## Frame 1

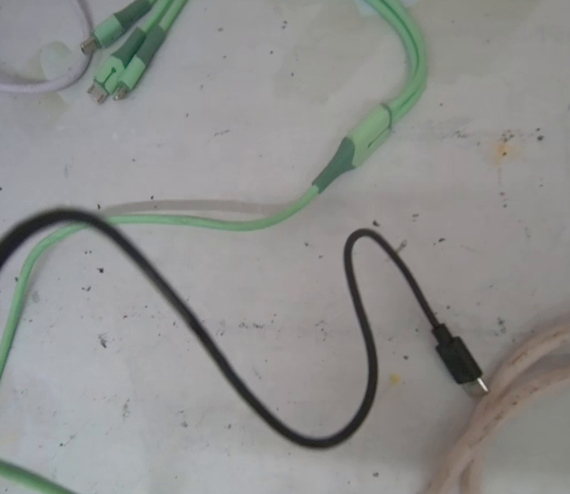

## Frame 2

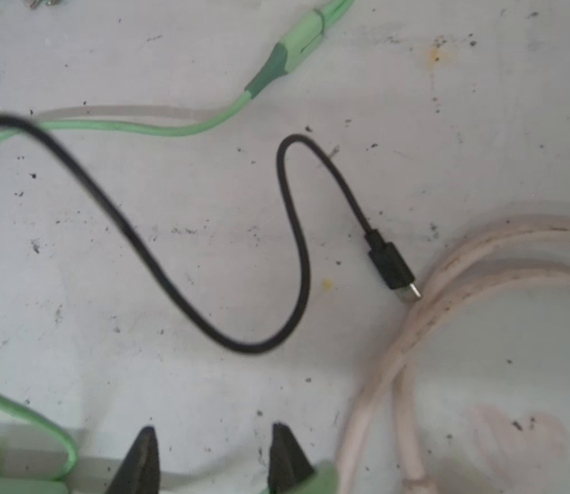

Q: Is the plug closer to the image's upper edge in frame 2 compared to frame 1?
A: yes
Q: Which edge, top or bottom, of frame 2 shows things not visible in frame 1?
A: bottom
